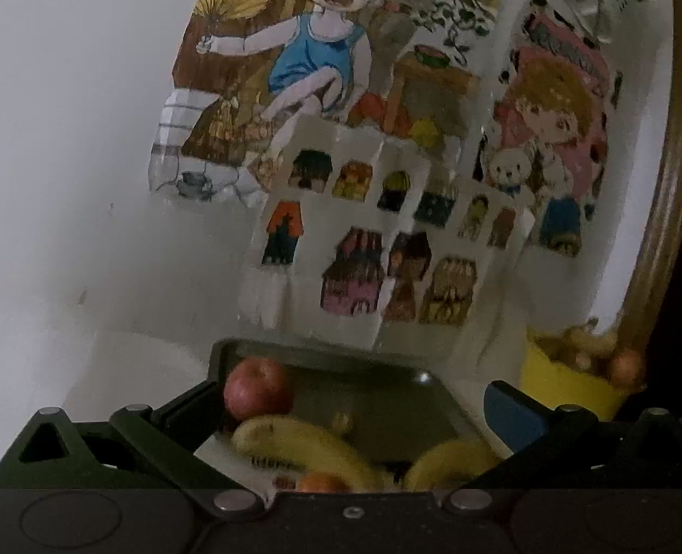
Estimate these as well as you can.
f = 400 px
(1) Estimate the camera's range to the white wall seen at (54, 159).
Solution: I'd say 38 centimeters.
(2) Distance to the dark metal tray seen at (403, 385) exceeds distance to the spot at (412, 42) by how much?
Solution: The dark metal tray seen at (403, 385) sits 9 centimeters further back.
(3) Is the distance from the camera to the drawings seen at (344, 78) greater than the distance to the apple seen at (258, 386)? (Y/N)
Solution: Y
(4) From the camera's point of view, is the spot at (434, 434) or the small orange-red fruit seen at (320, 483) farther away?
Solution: the spot at (434, 434)
